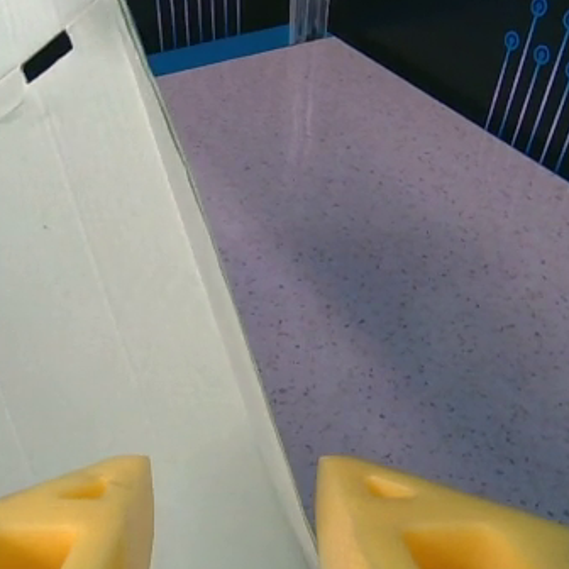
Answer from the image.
approach-axis distance from the gripper tips to the paper box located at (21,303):
8.1 centimeters
the paper box side relative to gripper (left/right):
Left
